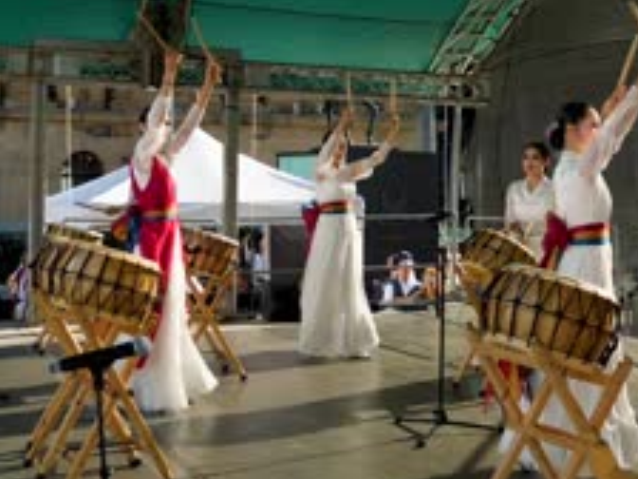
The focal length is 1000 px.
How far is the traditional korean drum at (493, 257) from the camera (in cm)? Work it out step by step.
Edges: (460, 262), (536, 262)
True size across the view: about 38.6 cm
Apparent size = 536 - 460 = 76 px
Distance = focal length * true size / apparent size = 1000 * 38.6 / 76 = 507.9 cm
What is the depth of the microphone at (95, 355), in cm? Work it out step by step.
Edges: (52, 372), (150, 343)
True size across the view: about 28.7 cm
Apparent size = sqrt((150 - 52)^2 + (372 - 343)^2) = 102 px
Distance = focal length * true size / apparent size = 1000 * 28.7 / 102 = 281.4 cm
